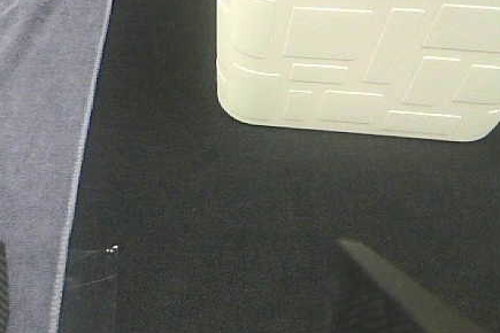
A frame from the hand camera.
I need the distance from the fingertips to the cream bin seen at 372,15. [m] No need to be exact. 0.27 m in a straight line.
